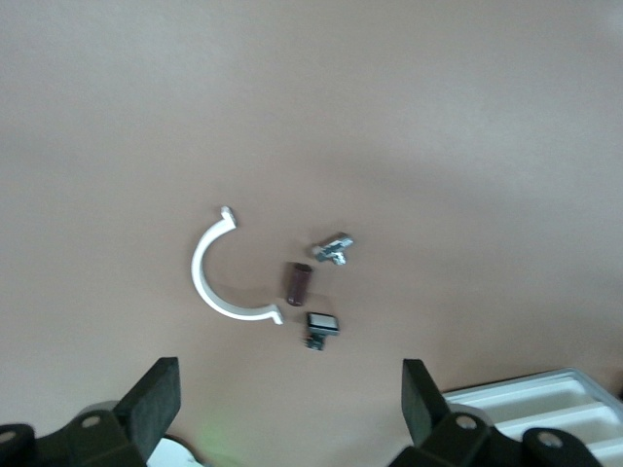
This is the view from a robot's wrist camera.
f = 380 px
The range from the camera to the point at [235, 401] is 66cm.
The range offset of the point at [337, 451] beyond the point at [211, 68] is 26cm.
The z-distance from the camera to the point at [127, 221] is 53cm.
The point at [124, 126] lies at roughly 48cm from the camera.
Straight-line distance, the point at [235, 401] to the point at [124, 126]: 48cm.
